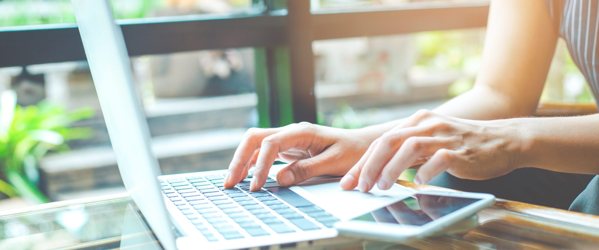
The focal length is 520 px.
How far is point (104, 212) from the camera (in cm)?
57.8
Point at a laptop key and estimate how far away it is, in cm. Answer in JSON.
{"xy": [290, 196], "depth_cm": 52.3}
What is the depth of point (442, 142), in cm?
49.8
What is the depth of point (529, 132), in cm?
53.0
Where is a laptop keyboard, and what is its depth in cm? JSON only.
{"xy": [242, 208], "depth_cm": 49.2}
